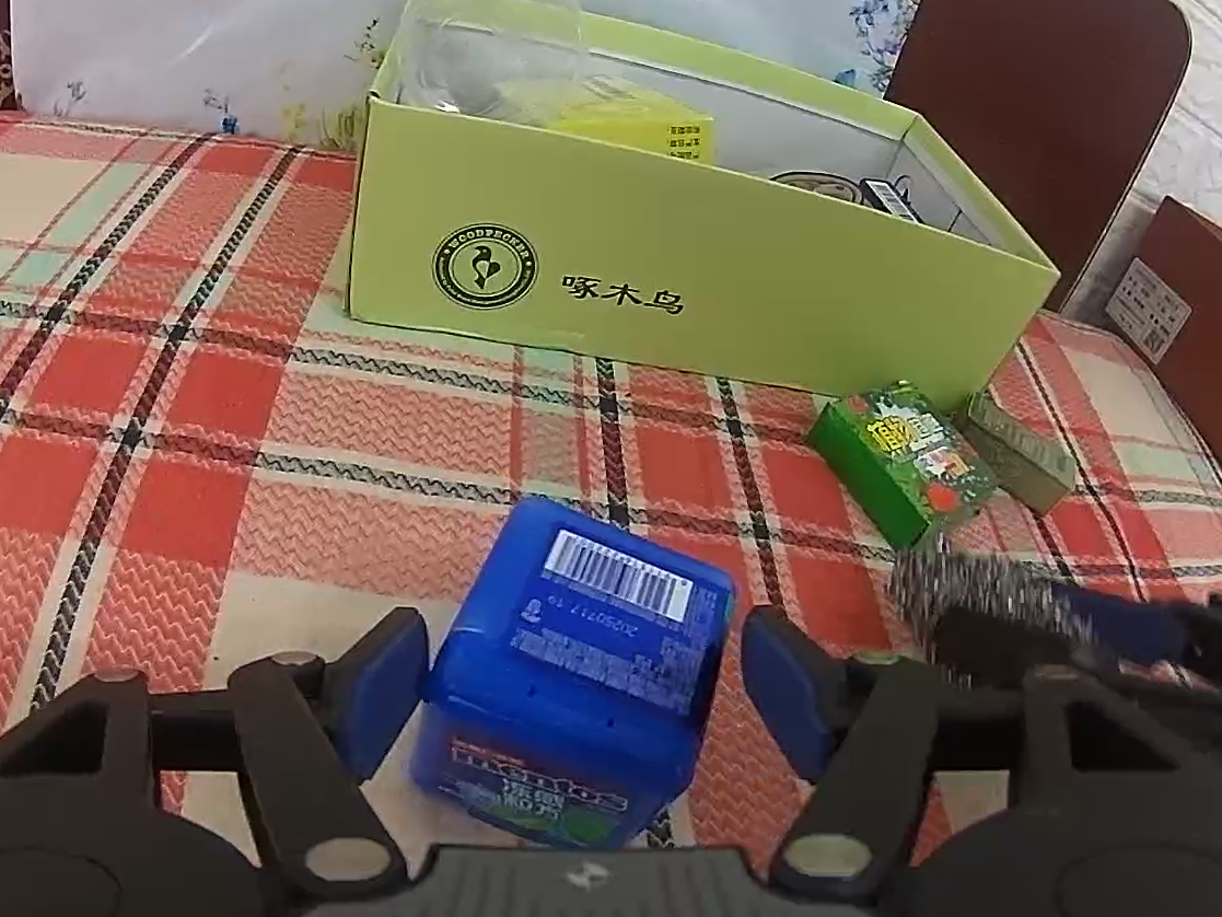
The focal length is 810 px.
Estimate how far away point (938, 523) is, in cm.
27.5
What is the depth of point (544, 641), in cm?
13.4
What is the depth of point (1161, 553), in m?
0.329
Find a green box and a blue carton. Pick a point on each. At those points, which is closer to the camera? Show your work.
Green box: at (490, 229), depth ≈ 26.4 cm
Blue carton: at (575, 669), depth ≈ 13.2 cm
Compare the depths: 13.2 < 26.4
Closer: blue carton
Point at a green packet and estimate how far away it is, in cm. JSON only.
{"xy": [898, 456], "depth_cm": 28.9}
